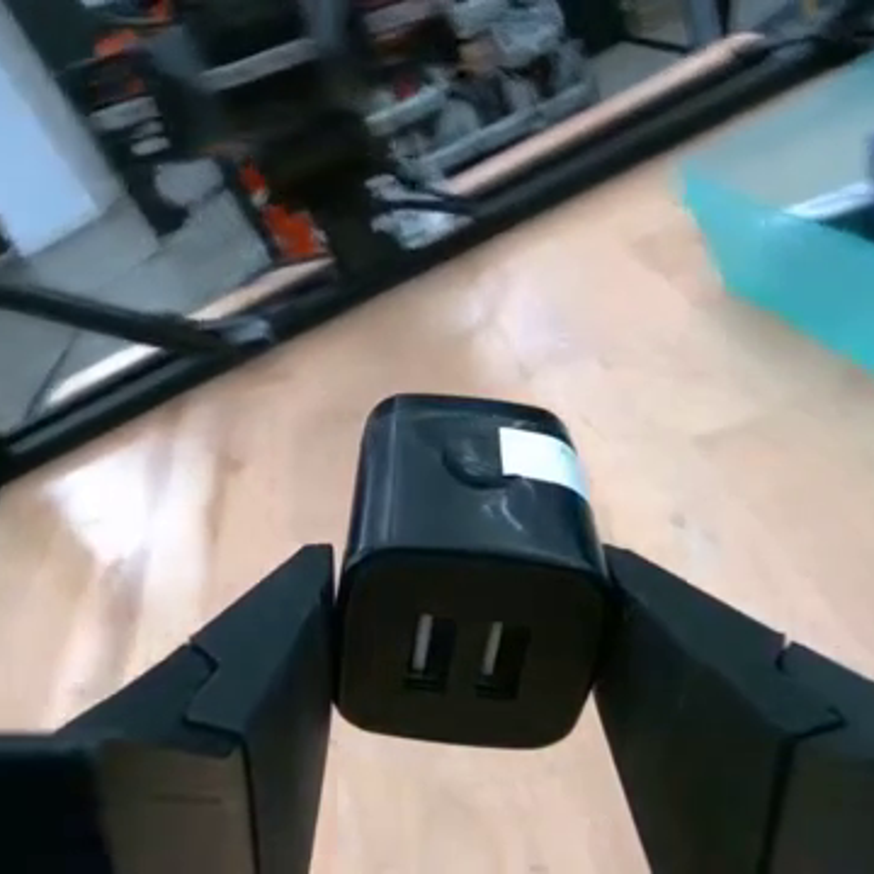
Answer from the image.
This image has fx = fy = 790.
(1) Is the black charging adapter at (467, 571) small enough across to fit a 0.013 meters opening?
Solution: nope
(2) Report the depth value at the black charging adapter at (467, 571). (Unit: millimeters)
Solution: 93 millimeters
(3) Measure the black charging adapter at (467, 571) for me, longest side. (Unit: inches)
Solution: 1.9 inches
